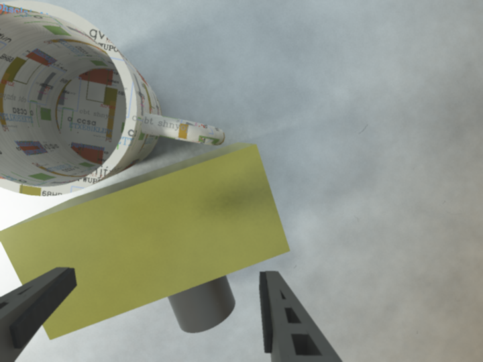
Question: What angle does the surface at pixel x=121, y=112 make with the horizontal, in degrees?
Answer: 0

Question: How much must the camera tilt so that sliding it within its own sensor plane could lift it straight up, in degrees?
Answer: 79

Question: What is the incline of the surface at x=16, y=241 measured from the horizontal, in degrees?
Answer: 0

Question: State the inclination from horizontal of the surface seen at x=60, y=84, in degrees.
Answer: 88

